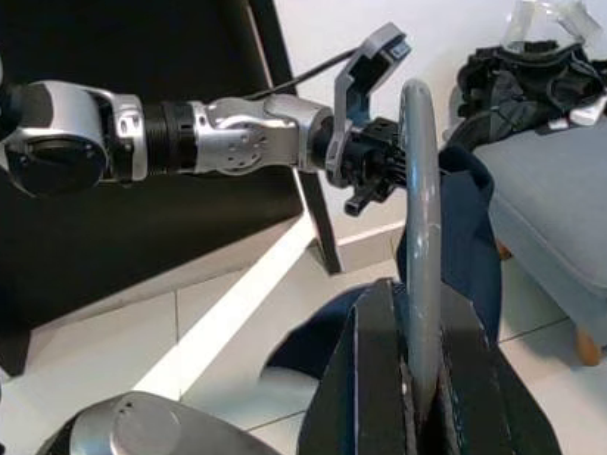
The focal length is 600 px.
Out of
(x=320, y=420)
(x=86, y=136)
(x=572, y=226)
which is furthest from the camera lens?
(x=572, y=226)

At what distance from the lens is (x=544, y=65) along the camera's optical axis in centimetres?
105.5

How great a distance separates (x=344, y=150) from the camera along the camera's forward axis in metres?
0.482

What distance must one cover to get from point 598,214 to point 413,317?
946 mm

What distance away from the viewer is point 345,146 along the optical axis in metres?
0.480

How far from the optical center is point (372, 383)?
0.074 metres

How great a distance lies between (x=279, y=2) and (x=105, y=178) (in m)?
0.767

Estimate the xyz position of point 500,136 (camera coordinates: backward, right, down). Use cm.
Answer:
(-109.5, 37.3, -17.3)

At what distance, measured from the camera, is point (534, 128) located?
1094 millimetres

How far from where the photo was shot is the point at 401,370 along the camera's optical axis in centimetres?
7.6

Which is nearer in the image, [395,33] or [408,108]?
[408,108]

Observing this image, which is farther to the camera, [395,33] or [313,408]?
[395,33]

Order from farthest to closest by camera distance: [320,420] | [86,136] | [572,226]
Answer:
[572,226] → [86,136] → [320,420]

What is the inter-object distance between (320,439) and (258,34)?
1.191 m

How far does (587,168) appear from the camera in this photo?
97.8 centimetres

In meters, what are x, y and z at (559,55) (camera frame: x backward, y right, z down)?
(-1.052, 0.471, -0.318)

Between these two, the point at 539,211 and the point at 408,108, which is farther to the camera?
the point at 539,211

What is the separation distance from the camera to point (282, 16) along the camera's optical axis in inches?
44.01

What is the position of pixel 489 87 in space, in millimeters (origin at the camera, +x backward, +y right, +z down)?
(-1111, 358, -269)

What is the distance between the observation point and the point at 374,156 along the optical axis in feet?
1.556

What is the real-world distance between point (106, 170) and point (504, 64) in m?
0.880

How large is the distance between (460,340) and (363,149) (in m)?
0.406

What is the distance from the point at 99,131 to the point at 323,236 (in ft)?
3.381
